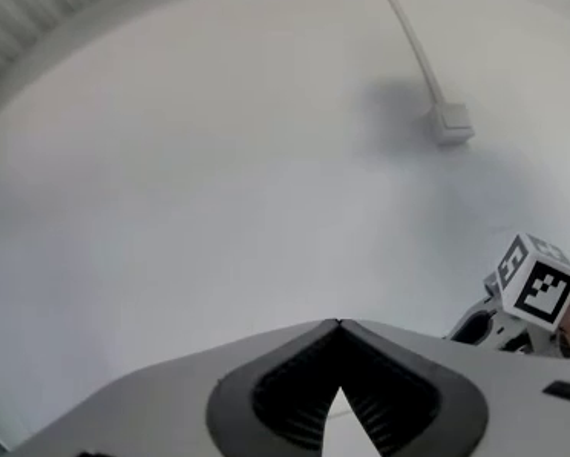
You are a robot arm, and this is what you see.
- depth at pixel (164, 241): 21in
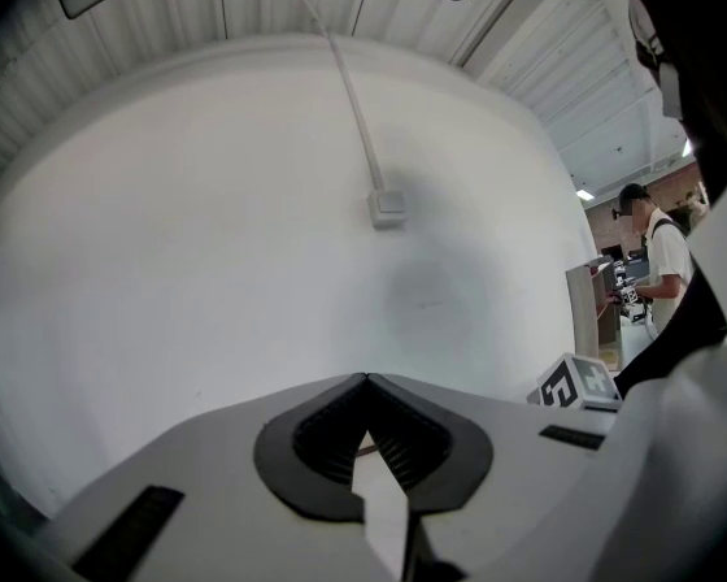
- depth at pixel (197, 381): 13in
